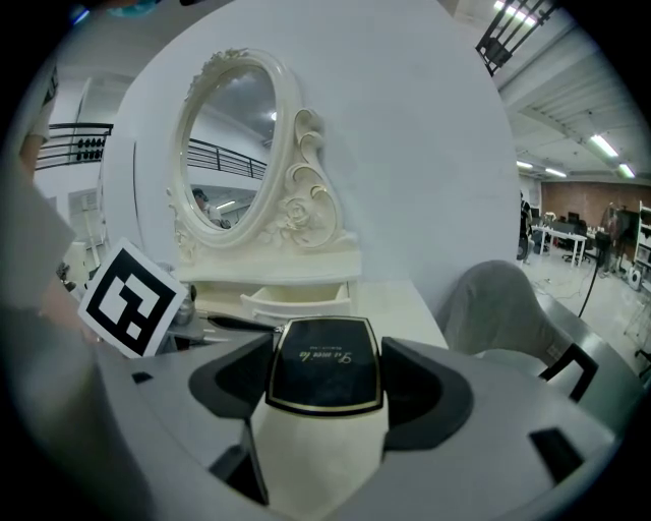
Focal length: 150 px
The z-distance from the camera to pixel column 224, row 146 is 316.8 cm.
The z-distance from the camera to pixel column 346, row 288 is 23.3 cm.
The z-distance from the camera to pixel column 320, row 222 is 32.8 cm.
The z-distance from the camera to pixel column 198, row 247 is 45.1 cm.
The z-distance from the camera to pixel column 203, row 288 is 47.0 cm.
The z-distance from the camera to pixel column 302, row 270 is 25.9 cm.
